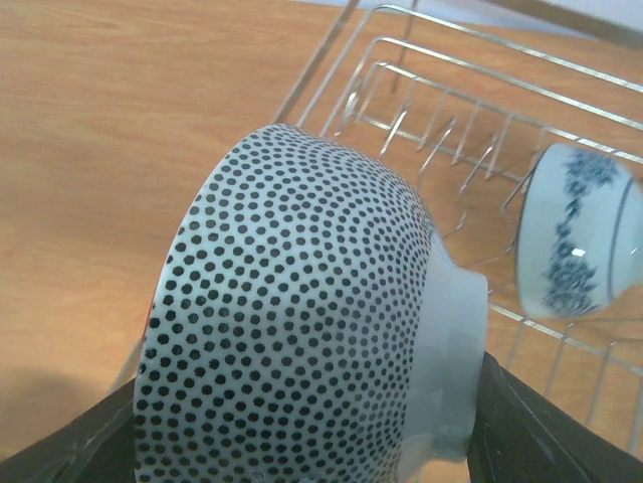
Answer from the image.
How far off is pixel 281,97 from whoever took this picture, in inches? I'd estimate 15.1 inches.
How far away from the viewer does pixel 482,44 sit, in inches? I'd say 15.8 inches.
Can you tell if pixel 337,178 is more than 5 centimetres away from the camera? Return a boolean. true
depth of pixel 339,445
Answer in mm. 68 millimetres.
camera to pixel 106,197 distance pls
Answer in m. The depth is 0.353 metres.
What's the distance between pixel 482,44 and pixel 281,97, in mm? roughly 213 millimetres
